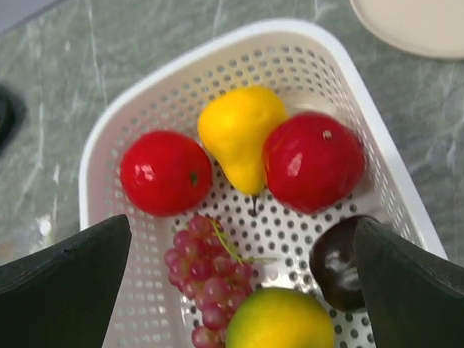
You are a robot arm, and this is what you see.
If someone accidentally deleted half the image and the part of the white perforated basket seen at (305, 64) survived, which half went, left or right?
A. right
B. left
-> B
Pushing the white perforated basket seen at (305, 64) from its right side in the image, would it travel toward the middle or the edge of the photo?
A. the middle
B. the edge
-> A
